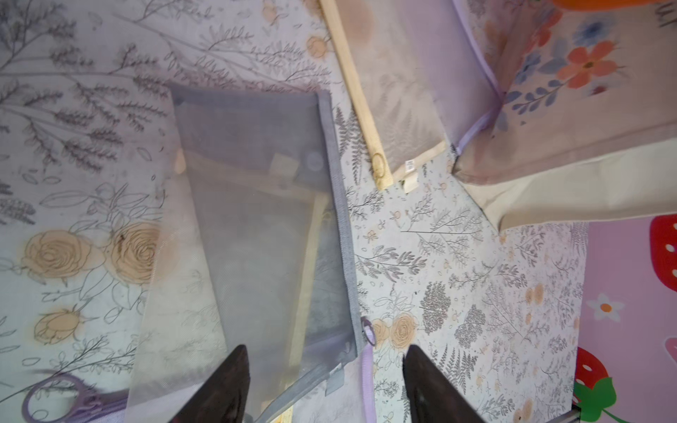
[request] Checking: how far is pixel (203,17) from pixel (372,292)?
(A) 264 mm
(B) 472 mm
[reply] A
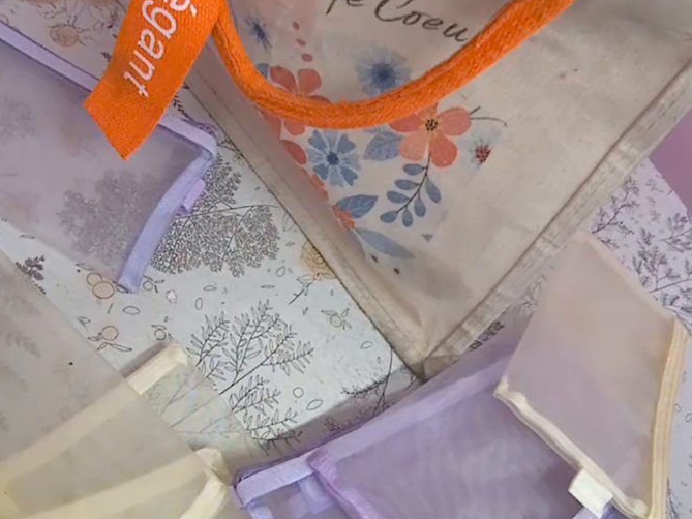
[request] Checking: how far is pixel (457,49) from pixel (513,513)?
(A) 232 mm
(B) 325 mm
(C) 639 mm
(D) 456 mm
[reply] A
